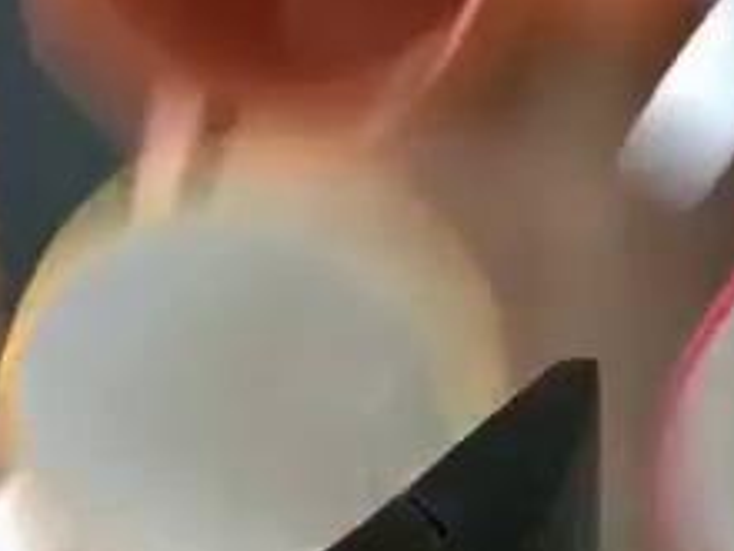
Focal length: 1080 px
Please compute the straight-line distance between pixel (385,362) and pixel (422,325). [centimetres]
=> around 0.8 cm
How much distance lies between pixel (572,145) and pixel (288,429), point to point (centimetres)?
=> around 11.8 cm
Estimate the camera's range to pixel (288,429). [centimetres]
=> around 18.6 cm
